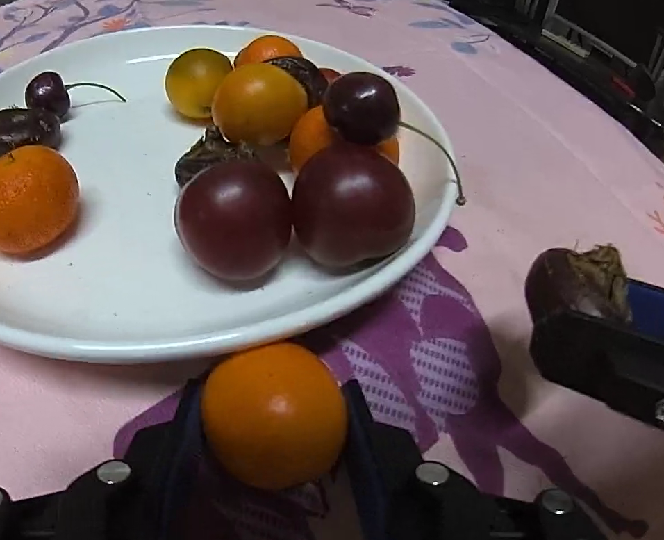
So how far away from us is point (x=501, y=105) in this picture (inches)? ~11.6 inches.
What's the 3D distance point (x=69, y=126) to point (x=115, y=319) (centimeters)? ~13.9 centimeters.
